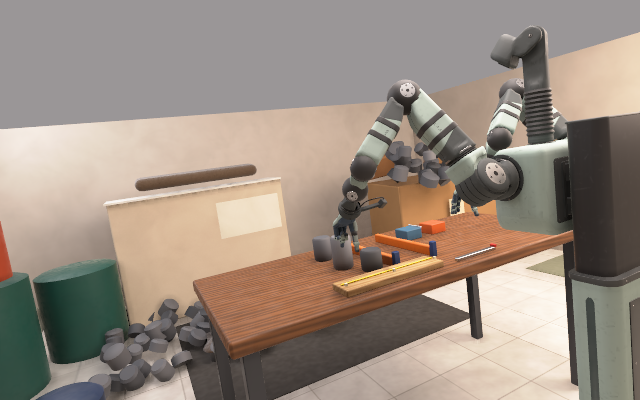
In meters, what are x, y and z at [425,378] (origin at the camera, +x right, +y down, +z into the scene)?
(0.546, 0.923, 1.972)

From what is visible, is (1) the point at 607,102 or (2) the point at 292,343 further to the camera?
(1) the point at 607,102

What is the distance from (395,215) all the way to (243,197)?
1.402m

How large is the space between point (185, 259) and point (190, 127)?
1.494 metres

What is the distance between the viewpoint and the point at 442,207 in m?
3.508

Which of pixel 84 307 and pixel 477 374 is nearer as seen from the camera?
pixel 477 374

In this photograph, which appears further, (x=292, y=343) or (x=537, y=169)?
(x=292, y=343)

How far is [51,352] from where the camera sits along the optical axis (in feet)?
8.905

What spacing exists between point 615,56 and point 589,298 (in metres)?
3.053

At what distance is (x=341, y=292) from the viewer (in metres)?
1.211

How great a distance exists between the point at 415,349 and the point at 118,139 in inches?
128.63

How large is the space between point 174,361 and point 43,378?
84.5 centimetres

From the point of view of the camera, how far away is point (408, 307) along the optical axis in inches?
111.70

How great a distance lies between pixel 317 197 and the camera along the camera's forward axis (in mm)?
4680

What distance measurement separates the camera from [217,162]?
13.565 ft

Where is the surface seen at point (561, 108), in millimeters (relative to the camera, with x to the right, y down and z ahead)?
(2184, -827, 3447)

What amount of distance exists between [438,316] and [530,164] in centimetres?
194.9

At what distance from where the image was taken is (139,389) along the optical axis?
223.0cm

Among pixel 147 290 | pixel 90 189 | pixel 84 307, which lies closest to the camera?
pixel 84 307

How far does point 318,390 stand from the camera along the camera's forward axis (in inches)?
78.42

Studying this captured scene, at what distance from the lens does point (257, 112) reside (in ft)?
14.118

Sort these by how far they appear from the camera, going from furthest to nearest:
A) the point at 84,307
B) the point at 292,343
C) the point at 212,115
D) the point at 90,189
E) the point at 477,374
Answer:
the point at 212,115 > the point at 90,189 > the point at 84,307 > the point at 292,343 > the point at 477,374

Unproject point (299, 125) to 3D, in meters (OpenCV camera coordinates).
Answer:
(-0.244, -0.886, 4.533)
